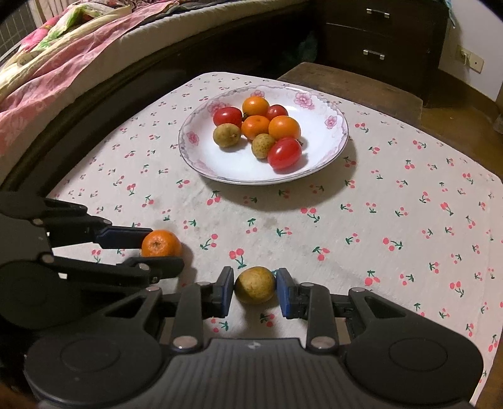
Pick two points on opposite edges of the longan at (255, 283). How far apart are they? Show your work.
True size ≈ 2.4 cm
Opposite edges: (255, 266), (255, 304)
Size in pixels = 304 - 266 = 38 px
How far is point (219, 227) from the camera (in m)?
0.212
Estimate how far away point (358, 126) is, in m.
0.267
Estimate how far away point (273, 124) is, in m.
0.236
